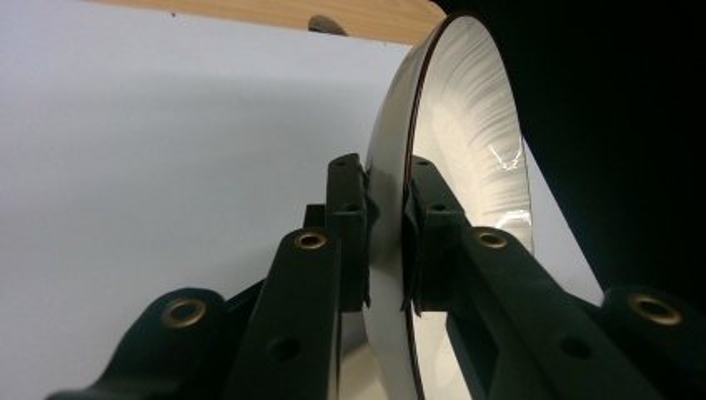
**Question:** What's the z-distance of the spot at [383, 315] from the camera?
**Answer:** 9.6 cm

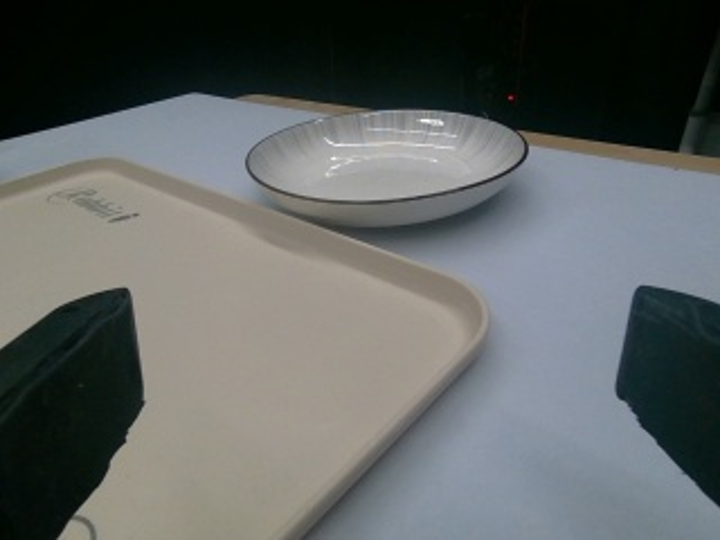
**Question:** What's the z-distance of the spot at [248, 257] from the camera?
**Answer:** 26.3 cm

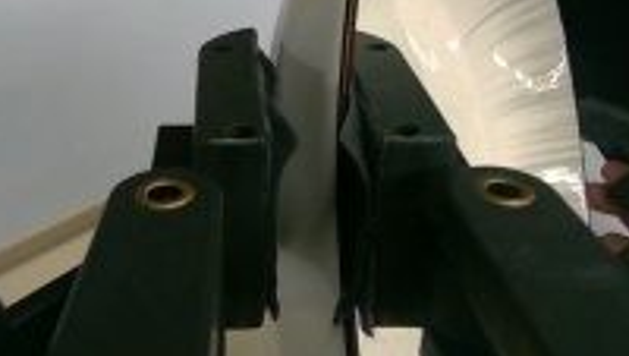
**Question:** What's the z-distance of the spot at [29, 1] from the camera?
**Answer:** 26.4 cm

